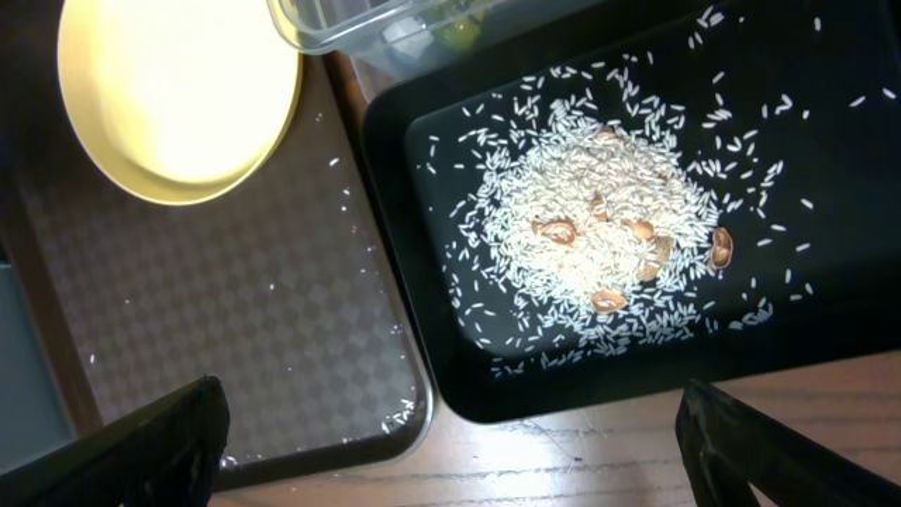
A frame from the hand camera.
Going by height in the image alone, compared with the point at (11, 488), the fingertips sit higher.
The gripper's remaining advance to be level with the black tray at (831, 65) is 16.6 cm.
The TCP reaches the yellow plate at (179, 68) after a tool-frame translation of 18.3 cm left, 5.7 cm up and 25.9 cm forward.
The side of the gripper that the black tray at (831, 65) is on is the right.
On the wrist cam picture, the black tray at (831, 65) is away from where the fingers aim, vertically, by 6.2 cm up.
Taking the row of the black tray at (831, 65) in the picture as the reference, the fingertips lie below it.
